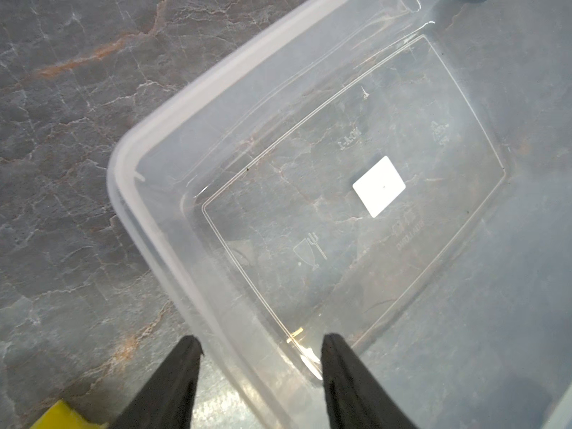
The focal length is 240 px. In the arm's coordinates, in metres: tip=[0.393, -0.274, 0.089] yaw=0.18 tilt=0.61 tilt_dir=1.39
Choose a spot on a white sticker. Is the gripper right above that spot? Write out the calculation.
White sticker: at (380, 185)
Going straight down, the gripper lands at: (230, 301)
Error right in the image ≈ 0.120 m
Error up in the image ≈ 0.080 m
Image right, in the arm's axes = (cos(yaw), sin(yaw)) = (cos(0.18), sin(0.18)) = (0.984, 0.179)
Image up, in the arm's axes = (-sin(yaw), cos(yaw)) = (-0.179, 0.984)
Move = error right · image right + error up · image up = 0.120 · (0.984, 0.179) + 0.080 · (-0.179, 0.984) = (0.104, 0.100) m
Target = tip + move = (0.393, -0.274) + (0.104, 0.100) = (0.497, -0.174) m
Length of the move = √(0.104² + 0.100²) = 0.144 m
Lined up (within 0.02 m)? 0.144 ≥ 0.02, so no
